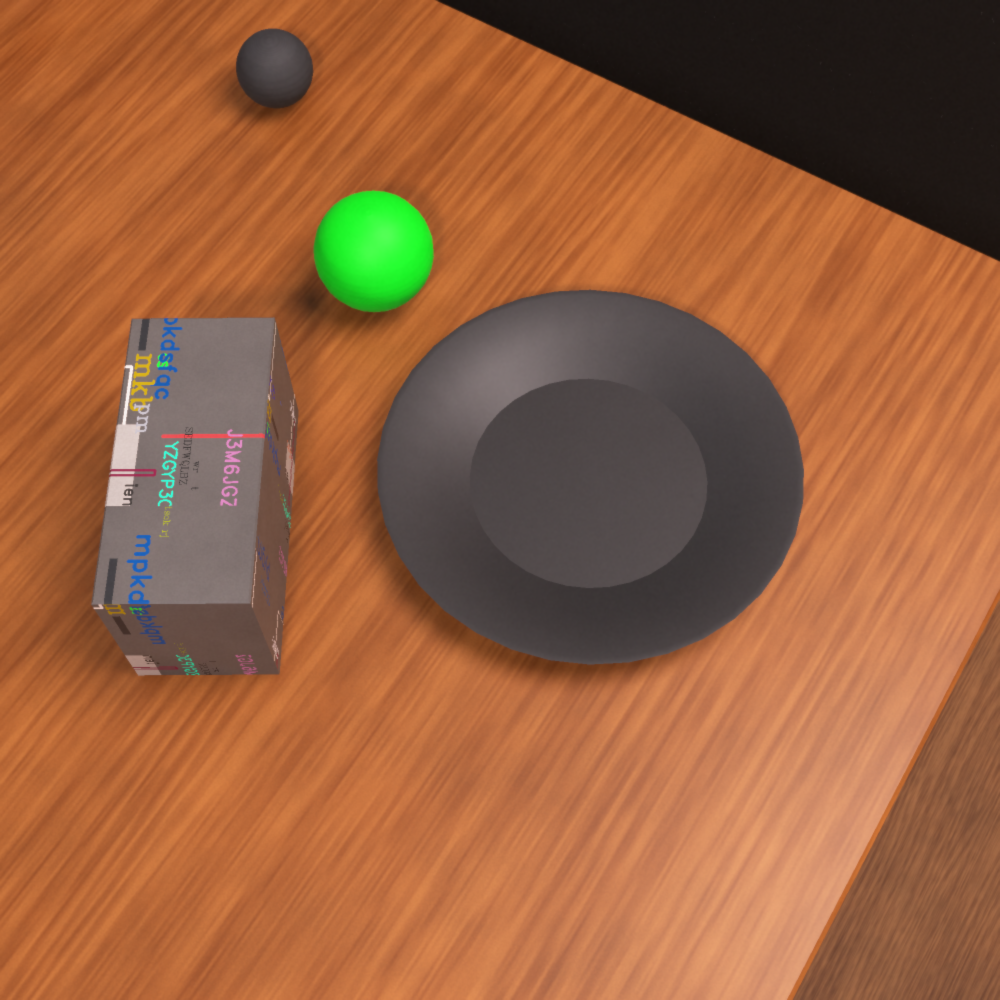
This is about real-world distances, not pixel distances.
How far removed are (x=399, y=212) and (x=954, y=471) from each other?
0.281 m

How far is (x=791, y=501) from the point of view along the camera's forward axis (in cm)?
61.9

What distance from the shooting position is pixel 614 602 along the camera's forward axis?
60.8 centimetres

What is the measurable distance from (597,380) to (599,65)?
0.631 meters

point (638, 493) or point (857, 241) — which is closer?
point (638, 493)

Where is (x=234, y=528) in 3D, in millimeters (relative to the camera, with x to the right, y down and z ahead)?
(-103, 11, 548)

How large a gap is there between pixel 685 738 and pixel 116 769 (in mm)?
236

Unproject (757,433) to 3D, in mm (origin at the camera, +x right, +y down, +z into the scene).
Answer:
(117, -30, 640)

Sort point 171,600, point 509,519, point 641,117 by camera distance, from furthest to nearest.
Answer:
point 641,117 → point 509,519 → point 171,600

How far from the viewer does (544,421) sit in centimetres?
65.5

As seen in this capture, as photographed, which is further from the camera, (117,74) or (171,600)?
(117,74)

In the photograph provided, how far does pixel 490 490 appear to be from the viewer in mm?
638

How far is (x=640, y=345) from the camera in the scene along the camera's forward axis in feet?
2.181

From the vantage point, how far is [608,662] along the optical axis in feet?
1.917

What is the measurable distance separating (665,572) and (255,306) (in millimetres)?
241

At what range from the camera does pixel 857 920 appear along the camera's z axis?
116.9 centimetres

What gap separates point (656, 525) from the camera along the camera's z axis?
62.9 cm
